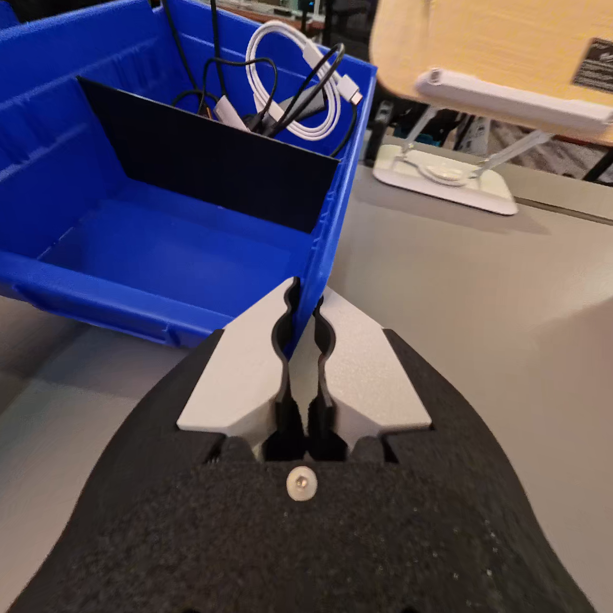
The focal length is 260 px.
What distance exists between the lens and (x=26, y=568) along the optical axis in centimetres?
11.6

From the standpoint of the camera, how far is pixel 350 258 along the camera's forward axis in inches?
11.02

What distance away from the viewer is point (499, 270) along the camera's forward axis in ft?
0.986

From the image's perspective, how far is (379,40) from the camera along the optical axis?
285 millimetres

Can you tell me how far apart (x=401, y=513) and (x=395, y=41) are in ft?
1.360

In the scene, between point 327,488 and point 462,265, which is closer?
point 327,488

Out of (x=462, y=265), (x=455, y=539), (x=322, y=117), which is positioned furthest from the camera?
(x=462, y=265)

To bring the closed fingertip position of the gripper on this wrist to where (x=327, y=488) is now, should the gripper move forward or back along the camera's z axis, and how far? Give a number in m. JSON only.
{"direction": "back", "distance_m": 0.103}

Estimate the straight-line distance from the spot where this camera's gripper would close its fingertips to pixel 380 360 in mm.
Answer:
81

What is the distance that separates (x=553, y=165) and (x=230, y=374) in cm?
380.4

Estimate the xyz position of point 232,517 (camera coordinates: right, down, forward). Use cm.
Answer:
(-1.3, 3.7, 4.5)

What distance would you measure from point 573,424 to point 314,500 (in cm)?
25.3

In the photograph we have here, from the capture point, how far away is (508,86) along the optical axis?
0.936 feet

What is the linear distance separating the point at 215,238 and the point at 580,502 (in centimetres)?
31.8

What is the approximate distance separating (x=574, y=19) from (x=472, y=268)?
0.866 feet

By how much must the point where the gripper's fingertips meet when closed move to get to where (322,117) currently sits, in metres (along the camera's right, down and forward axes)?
(0.018, -0.189, 0.125)

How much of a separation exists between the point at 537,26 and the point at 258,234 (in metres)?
0.363

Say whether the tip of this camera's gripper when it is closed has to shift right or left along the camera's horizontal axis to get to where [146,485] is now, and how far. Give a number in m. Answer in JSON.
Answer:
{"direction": "left", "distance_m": 0.032}

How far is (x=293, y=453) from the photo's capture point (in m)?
0.158

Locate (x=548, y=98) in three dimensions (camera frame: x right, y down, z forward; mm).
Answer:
(254, -219, 270)

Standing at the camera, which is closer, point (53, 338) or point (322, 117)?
point (53, 338)

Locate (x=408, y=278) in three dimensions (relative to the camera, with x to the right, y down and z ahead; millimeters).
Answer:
(108, -30, 272)

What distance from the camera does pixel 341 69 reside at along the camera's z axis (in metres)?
0.249

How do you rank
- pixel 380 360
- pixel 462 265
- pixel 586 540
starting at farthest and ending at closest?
1. pixel 462 265
2. pixel 586 540
3. pixel 380 360

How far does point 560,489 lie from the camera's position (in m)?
0.165

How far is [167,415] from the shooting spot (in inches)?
2.60

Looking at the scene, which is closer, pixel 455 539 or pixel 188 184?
pixel 455 539
